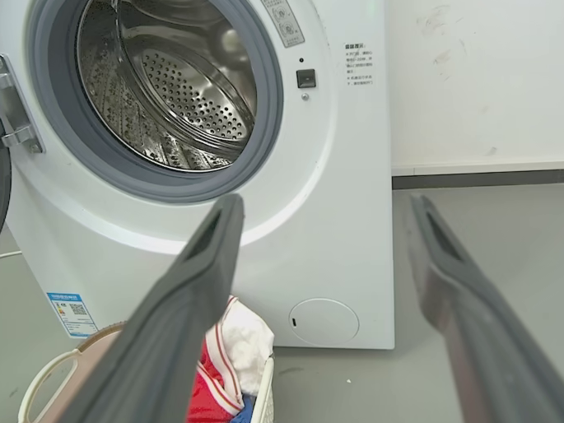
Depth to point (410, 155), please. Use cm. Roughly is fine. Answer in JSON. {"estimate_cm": 110}
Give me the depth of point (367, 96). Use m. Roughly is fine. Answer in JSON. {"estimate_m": 0.45}
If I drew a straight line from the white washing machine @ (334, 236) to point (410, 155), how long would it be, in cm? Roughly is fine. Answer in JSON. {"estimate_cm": 63}
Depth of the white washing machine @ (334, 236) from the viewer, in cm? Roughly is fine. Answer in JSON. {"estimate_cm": 57}
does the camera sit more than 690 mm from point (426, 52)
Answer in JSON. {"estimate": true}
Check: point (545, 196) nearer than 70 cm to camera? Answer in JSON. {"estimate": false}
